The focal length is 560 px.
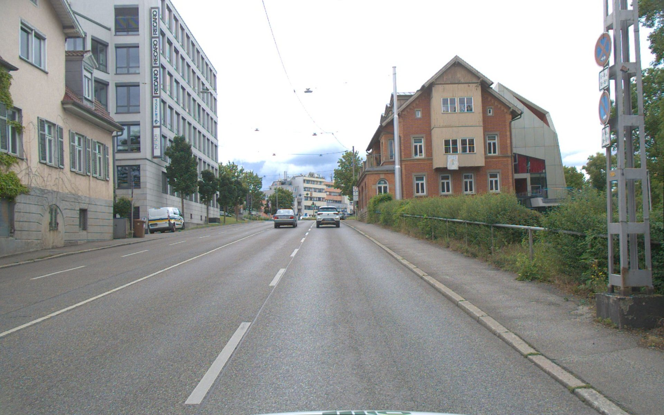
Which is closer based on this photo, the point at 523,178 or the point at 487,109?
the point at 487,109

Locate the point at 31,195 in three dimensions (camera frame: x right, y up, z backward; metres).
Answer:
(-12.12, 0.33, -22.14)

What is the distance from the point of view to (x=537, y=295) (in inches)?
346

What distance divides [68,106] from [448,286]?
2139 centimetres

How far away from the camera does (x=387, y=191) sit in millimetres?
50634

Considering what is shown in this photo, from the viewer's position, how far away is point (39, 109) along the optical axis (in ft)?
75.8

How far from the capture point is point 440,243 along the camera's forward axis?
19.6 metres

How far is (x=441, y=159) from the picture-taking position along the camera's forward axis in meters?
49.5

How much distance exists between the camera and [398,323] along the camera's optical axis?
24.1ft

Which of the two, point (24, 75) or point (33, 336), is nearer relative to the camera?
point (33, 336)

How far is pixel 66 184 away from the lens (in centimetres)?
2514

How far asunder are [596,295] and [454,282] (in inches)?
108

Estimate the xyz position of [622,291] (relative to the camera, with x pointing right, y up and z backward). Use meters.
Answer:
(3.36, -0.98, -6.57)

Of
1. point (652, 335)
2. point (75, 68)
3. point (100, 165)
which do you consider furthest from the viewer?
point (100, 165)

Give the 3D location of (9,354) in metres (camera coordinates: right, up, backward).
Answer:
(-3.57, -1.55, -6.06)

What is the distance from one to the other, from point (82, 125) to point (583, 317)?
26.0 metres

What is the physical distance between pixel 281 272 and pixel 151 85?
4402 cm

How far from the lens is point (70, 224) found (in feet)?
83.7

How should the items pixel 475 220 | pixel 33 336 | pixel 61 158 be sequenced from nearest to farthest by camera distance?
pixel 33 336 → pixel 475 220 → pixel 61 158

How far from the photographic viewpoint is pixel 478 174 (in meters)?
50.8

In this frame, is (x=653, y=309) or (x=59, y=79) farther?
(x=59, y=79)

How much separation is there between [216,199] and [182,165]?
22.6 m

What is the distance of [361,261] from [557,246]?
6504 mm
